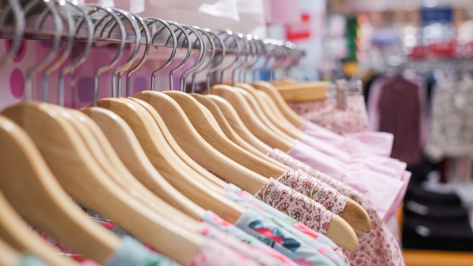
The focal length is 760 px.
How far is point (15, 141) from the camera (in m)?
0.483
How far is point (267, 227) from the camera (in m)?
0.558
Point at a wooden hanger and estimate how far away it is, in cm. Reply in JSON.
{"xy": [170, 160], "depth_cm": 57.3}
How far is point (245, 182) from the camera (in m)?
0.615
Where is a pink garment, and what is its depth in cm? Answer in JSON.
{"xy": [357, 178], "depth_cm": 74.1}
